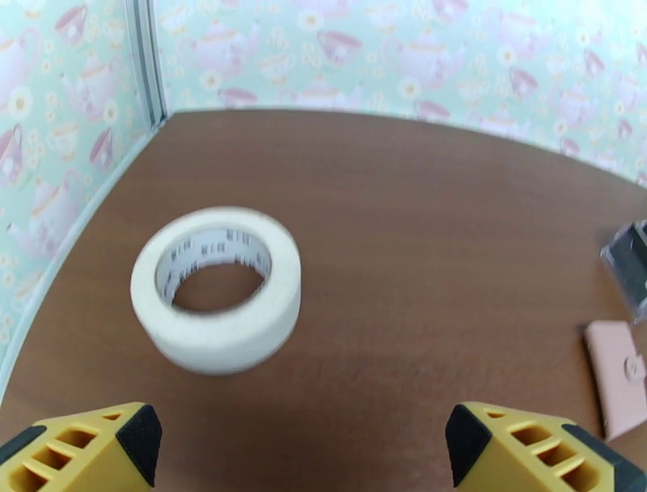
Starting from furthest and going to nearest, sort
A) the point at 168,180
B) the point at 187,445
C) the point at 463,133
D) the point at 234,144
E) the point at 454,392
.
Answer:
1. the point at 463,133
2. the point at 234,144
3. the point at 168,180
4. the point at 454,392
5. the point at 187,445

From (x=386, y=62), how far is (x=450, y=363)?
41.9 cm

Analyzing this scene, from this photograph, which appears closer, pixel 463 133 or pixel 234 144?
pixel 234 144

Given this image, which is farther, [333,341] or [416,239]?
[416,239]

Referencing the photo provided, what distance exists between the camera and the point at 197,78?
1.484ft

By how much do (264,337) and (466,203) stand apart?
25.5cm

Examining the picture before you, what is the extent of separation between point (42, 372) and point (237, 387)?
0.159m

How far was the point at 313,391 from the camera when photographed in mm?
196

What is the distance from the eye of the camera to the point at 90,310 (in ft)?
0.736

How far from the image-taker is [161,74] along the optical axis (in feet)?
1.445

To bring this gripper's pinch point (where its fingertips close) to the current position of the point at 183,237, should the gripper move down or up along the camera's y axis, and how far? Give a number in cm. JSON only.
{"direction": "up", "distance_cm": 6.1}

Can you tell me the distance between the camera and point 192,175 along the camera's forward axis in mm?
346

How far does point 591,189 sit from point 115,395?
649 mm

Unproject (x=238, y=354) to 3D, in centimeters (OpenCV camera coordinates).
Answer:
(-4.0, 5.5, 18.4)

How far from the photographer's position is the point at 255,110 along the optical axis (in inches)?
18.27

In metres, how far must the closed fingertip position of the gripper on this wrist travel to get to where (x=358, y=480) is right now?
0.104

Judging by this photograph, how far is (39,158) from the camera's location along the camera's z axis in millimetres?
261

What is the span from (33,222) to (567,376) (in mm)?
516

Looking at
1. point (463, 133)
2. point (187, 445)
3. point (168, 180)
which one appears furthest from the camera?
point (463, 133)

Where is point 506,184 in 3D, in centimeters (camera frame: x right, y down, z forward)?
(24.2, -8.7, 36.1)

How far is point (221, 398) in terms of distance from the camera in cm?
18.9

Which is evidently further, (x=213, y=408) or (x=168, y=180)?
(x=168, y=180)

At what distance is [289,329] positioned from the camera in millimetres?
215

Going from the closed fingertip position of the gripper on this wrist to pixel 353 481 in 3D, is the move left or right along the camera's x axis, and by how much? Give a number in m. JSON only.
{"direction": "right", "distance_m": 0.022}

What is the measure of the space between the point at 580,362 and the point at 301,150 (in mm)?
365

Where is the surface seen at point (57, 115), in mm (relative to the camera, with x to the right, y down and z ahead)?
(-287, -158, 275)

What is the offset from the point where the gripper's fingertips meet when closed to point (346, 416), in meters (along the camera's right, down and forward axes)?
(0.019, 0.047, 0.094)
